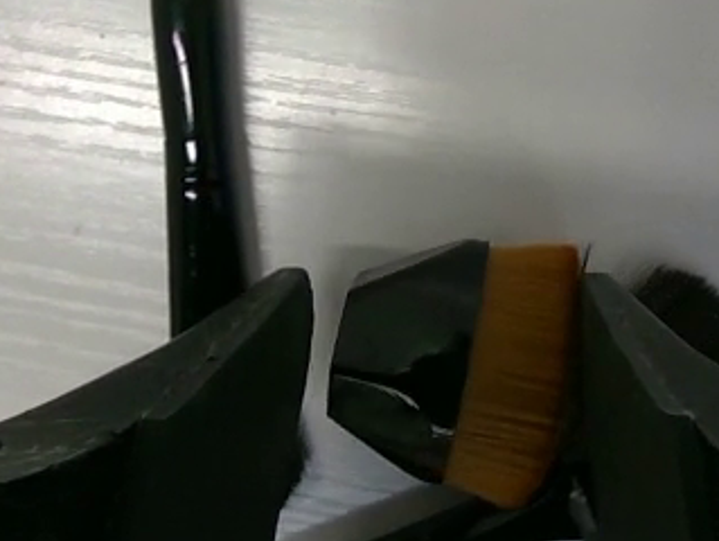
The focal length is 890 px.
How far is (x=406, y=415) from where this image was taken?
14.2cm

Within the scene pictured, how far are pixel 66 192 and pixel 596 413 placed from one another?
0.330 ft

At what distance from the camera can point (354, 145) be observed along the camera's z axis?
158 millimetres

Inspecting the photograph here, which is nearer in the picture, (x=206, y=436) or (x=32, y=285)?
(x=206, y=436)

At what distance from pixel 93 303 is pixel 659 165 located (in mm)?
105

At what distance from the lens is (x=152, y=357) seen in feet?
0.36

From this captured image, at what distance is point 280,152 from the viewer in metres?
0.16

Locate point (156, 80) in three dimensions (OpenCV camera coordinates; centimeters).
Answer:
(-3.5, -3.4, 15.9)

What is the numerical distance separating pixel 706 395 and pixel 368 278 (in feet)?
0.23

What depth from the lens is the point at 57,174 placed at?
0.540 feet

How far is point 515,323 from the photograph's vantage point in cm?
13.9

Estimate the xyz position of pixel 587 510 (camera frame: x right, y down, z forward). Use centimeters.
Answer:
(4.1, 4.3, 16.0)

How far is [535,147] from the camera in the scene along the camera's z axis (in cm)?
15.4

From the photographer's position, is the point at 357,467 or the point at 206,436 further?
the point at 357,467

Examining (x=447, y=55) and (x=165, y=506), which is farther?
(x=447, y=55)

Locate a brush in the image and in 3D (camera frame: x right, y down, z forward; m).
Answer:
[456, 366], at (0.015, 0.015, 0.140)

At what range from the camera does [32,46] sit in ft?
0.53

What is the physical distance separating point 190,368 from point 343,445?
0.07 metres
